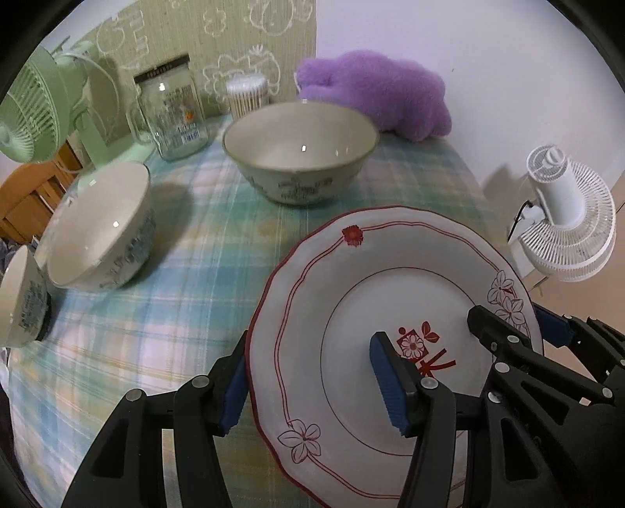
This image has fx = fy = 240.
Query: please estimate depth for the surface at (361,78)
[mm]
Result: 224 millimeters
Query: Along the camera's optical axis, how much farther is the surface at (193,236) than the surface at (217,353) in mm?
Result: 46 millimeters
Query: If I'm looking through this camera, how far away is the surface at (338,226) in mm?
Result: 129 millimeters
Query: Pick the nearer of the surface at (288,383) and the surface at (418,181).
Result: The surface at (288,383)
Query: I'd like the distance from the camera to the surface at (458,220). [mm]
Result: 214 millimeters
